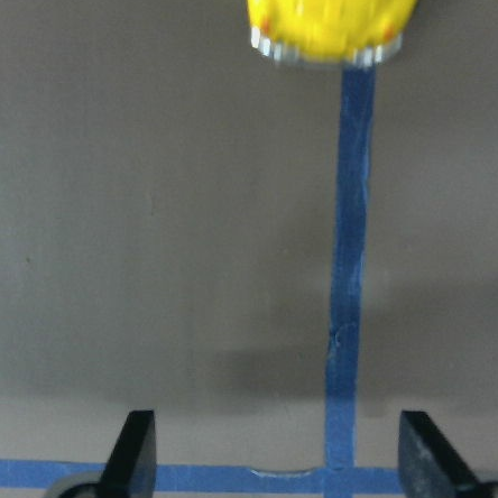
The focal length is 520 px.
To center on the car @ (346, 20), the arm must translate right.
